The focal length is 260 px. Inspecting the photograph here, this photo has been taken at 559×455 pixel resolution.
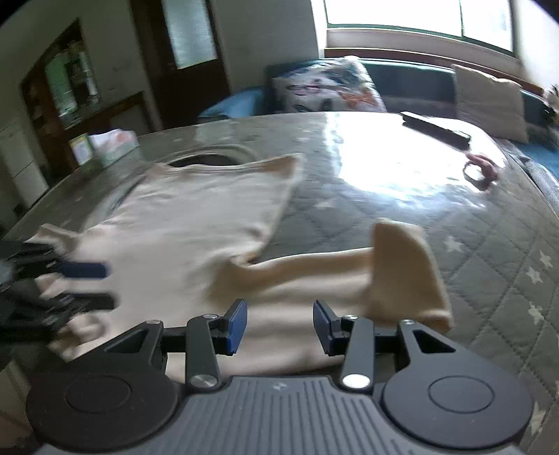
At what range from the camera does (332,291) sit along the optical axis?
0.627 feet

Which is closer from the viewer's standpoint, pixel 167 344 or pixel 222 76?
pixel 167 344

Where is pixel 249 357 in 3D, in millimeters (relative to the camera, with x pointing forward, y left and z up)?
(167, 20, -78)

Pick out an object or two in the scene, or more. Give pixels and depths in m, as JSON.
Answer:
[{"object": "tissue box", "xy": [115, 144], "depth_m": 0.559}, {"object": "sleeve", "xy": [314, 269], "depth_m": 0.203}]

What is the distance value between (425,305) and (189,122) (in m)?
2.642

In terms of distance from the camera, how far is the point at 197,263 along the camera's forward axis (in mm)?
241

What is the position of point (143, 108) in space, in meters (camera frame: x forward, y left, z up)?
(2.107, 1.375, 1.360)

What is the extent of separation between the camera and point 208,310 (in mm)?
199

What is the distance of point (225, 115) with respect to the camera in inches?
48.99

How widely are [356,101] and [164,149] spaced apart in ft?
3.978

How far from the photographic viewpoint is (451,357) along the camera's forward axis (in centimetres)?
6.0

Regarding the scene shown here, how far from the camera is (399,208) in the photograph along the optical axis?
262 mm

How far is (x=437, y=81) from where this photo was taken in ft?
4.126

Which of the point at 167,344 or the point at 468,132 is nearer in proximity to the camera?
the point at 167,344

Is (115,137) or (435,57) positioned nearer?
(115,137)

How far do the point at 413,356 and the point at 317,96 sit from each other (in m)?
1.556

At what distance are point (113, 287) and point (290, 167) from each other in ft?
0.852

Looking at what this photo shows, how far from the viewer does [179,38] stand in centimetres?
182.4
